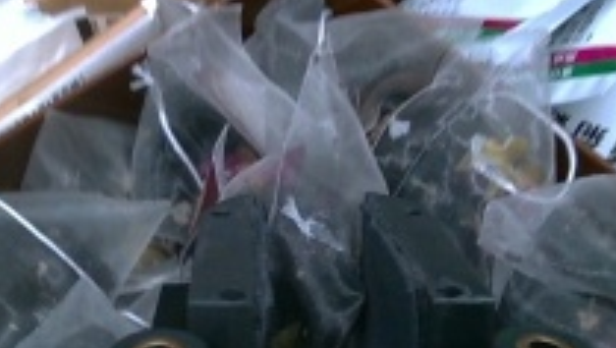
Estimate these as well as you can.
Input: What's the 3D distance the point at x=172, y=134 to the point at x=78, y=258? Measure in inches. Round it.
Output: 1 in.
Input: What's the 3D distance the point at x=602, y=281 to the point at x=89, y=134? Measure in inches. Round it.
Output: 4 in.
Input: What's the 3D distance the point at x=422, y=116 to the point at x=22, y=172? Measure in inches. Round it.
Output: 3 in.
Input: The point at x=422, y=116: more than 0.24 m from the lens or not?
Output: No.
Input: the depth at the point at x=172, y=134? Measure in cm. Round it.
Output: 12 cm.
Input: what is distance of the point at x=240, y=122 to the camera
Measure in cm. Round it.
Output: 12 cm.
